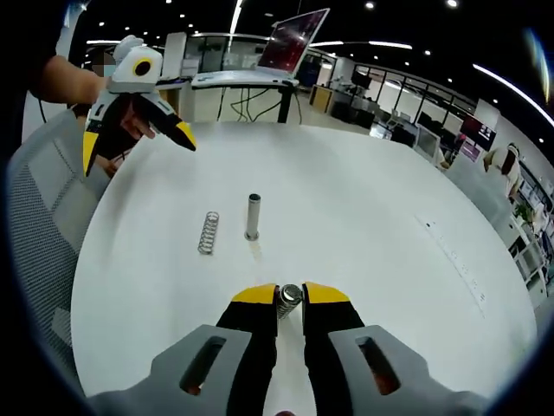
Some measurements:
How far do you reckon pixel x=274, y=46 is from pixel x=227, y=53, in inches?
215.7 inches

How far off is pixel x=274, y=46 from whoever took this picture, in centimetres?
45.6 centimetres

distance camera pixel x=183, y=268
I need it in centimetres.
15.8 centimetres

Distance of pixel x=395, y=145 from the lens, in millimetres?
751 millimetres

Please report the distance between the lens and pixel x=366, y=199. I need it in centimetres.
31.3 centimetres

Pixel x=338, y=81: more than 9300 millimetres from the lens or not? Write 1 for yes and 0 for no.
0

